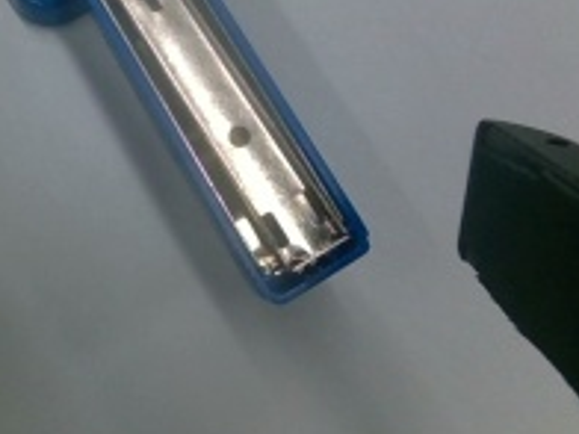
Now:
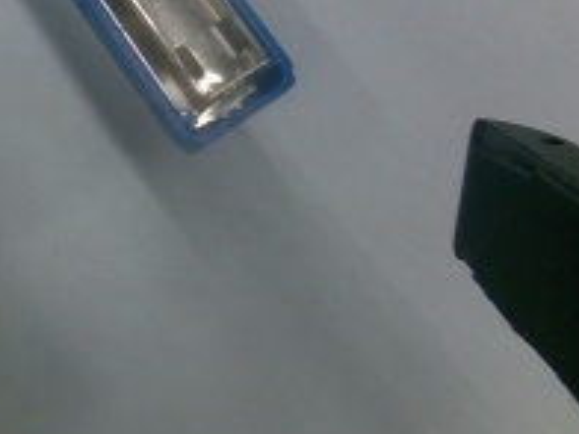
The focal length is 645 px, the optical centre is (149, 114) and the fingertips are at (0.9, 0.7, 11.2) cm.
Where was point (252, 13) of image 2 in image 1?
[339, 189]
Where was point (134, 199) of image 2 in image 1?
[205, 321]
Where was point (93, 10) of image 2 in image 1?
[186, 165]
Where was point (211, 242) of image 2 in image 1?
[276, 369]
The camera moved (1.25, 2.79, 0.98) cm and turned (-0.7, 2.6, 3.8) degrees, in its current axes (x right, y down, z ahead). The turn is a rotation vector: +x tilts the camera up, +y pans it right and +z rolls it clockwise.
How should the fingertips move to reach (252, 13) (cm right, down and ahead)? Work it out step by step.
Same point in image 1: (339, 189)
Lens distortion: small
With the camera's turn undone = (339, 189) rotated by (0.7, -2.6, -3.8) degrees = (312, 169)
Shift in y = 169 - 13 = 156 px
Pixels from centre = 169 - 114 = 55 px
Depth = (focal length · move down - pixels from centre · move ahead) / shift = (645 · 2.79 - 55 · 0.98) / 156 = (1799.55 - 53.9) / 156 = 1745.65 / 156 = 11.2 cm
Right of the camera = (x - centre x) · depth / focal length = (252 - 149) · 11.2 / 645 = 1.8 cm
Down from the camera = (y - centre y) · depth / focal length = (13 - 114) · 11.2 / 645 = -1.8 cm
Offset = (right, down, depth) - fingertips = (1.8, -1.8, 11.2) - (0.9, 0.7, 11.2) = (0.9, -2.5, 0.0) cm
Is that point where the fingertips would close? no
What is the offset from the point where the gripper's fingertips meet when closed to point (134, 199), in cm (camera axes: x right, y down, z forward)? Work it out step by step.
Same point in image 1: (205, 321)
Lens distortion: small
With the camera's turn undone = (205, 321) rotated by (0.7, -2.6, -3.8) degrees = (189, 309)
Shift in y = 309 - 199 = 110 px
Pixels from centre = 309 - 114 = 195 px
Depth = (focal length · move down - pixels from centre · move ahead) / shift = (645 · 2.79 - 195 · 0.98) / 110 = (1799.55 - 191.1) / 110 = 1608.45 / 110 = 14.6 cm
Right of the camera = (x - centre x) · depth / focal length = (134 - 149) · 14.6 / 645 = -0.3 cm
Down from the camera = (y - centre y) · depth / focal length = (199 - 114) · 14.6 / 645 = 1.9 cm
Offset = (right, down, depth) - fingertips = (-0.3, 1.9, 14.6) - (0.9, 0.7, 11.2) = (-1.2, 1.2, 3.4) cm
Is that point where the fingertips would close? no
